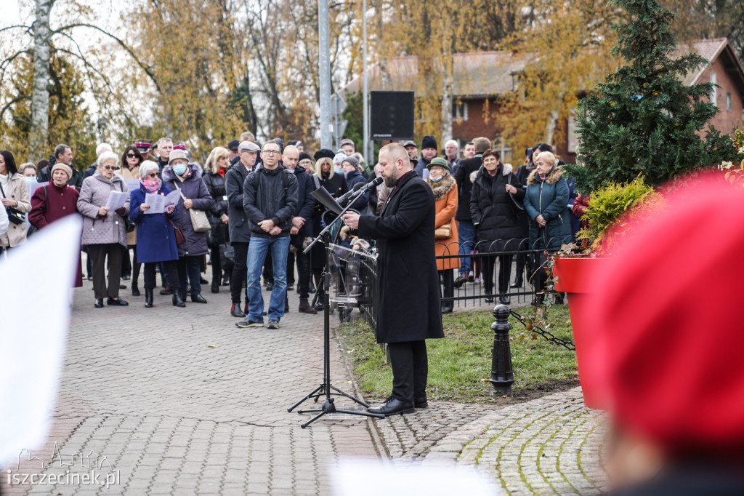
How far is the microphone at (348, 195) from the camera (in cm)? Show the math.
Edge pixels: (361, 181), (340, 205)
Real span parallel to the image plane ~ 27.8 cm
Span in the image = sqrt((361 - 340)**2 + (205 - 181)**2) = 32 px
Focal length ~ 810 px
Depth = focal length * real span / span in the image = 810 * 27.8 / 32 = 703.7 cm
